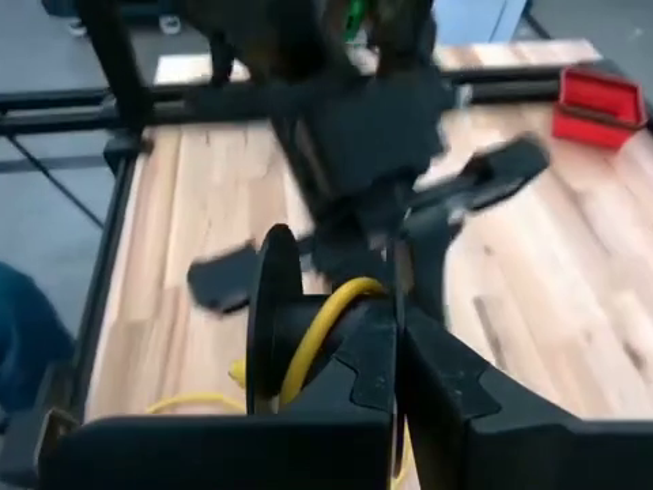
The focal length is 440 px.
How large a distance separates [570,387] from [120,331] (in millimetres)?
422

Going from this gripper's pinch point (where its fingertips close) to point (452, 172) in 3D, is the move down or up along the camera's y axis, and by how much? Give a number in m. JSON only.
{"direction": "up", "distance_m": 0.114}

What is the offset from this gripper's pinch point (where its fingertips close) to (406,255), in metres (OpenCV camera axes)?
(0.021, -0.014, 0.103)

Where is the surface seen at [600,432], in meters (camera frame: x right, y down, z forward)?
(0.022, 0.015, 0.034)

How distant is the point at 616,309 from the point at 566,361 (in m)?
0.092

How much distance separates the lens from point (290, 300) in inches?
5.30

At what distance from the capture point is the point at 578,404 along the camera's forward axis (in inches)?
14.79

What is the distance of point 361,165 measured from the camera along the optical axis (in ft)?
0.508

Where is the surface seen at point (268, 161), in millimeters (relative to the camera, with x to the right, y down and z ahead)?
(-74, -108, 578)

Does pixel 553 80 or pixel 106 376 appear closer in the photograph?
pixel 106 376

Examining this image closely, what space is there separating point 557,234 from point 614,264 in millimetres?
68

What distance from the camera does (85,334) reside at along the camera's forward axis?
42.8cm

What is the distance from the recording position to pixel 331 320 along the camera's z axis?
0.390 feet

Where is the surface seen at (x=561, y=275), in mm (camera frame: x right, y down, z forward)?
(256, 33, 462)

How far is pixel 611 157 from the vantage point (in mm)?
583

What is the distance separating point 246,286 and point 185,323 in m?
0.266

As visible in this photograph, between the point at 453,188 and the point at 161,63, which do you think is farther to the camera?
the point at 161,63

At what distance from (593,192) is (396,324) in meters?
0.564

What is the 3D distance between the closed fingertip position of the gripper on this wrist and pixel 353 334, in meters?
0.026

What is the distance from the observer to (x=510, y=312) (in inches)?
17.11

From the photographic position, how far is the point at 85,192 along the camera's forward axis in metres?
1.610

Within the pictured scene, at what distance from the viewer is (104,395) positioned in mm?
390

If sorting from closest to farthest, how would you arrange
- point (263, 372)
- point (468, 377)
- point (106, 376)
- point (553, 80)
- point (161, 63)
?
point (468, 377)
point (263, 372)
point (106, 376)
point (553, 80)
point (161, 63)

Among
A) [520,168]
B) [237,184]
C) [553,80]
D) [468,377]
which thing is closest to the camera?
[468,377]

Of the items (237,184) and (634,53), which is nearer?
(237,184)

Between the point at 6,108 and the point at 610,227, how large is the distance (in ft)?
2.632

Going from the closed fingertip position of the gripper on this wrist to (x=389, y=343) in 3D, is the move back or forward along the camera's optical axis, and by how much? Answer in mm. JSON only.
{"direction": "back", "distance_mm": 27}
